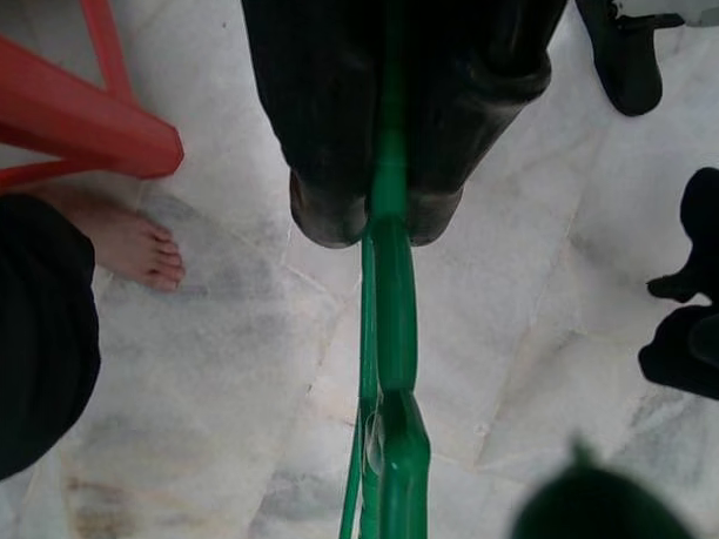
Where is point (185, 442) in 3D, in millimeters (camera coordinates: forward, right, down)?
(650, -244, 241)

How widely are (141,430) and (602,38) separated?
0.805m

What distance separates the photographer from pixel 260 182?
2.050 feet

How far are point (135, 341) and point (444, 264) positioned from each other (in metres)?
0.435

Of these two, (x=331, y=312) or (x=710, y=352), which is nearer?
(x=710, y=352)

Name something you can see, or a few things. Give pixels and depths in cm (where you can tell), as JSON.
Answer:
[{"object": "red stool leg", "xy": [81, 114], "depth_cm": 43.2}, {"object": "green hanger", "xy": [391, 337]}]

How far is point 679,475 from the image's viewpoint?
0.681 m

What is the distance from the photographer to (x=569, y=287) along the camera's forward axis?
648 millimetres

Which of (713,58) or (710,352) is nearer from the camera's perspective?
(710,352)

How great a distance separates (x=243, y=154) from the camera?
62.0cm

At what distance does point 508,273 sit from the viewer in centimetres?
64.2

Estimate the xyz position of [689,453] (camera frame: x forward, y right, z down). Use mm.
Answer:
(679, 486, 272)

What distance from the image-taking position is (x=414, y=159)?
69mm

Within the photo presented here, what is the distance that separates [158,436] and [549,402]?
553 mm

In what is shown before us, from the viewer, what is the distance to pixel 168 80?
0.601m

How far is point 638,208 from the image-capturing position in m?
0.640

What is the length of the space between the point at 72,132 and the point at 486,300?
0.519m
